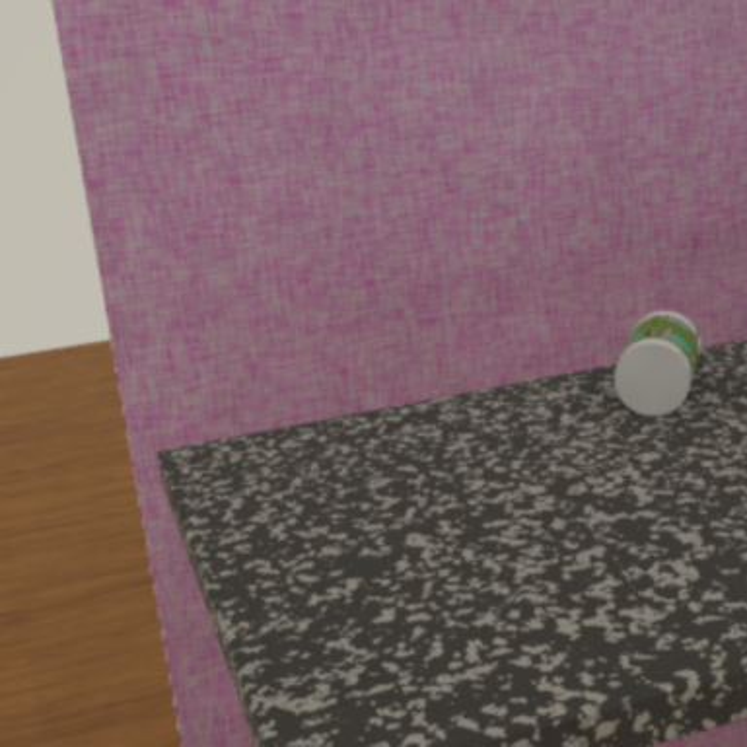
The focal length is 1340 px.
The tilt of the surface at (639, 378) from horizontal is 90°.
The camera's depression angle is 16°.
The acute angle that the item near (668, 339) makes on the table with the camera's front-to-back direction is 20°.
